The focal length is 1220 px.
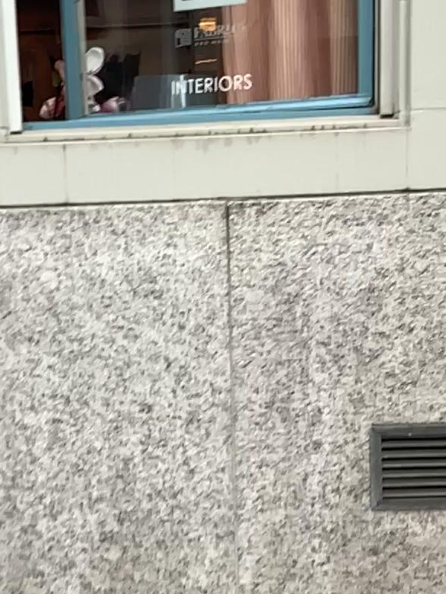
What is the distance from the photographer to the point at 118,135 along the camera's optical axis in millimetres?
2822

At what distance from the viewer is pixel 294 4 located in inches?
127

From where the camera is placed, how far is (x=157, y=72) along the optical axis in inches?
139

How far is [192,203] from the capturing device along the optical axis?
111 inches

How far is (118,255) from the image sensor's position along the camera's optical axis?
2.82 m

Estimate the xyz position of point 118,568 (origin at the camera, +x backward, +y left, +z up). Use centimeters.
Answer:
(-287, 25, -65)

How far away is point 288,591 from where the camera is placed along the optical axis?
2.88 metres

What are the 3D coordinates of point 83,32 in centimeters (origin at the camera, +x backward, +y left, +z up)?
(-337, 38, 72)

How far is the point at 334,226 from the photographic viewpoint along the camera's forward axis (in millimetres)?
2808

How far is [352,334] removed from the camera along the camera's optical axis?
2.83m

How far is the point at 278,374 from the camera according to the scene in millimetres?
2834
